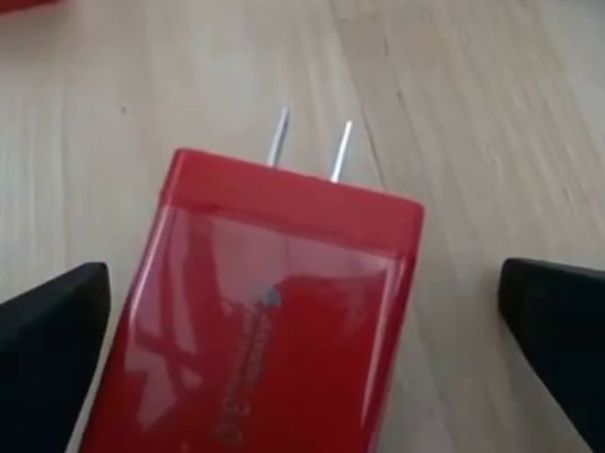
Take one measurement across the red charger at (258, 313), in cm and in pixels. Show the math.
True size ≈ 4.4 cm
Edge pixels: (132, 285), (395, 343)
Apparent size = √((395 − 132)² + (343 − 285)²) = 269 px
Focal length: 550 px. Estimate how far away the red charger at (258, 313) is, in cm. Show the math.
Distance from the camera = focal length × true size / apparent size = 550 × 4.4 / 269 = 9.0 cm
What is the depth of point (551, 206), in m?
0.12
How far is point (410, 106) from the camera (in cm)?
12.6
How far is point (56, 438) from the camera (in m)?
0.09
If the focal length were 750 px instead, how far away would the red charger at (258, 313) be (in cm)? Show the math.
Distance from the camera = focal length × true size / apparent size = 750 × 4.4 / 269 = 12.3 cm
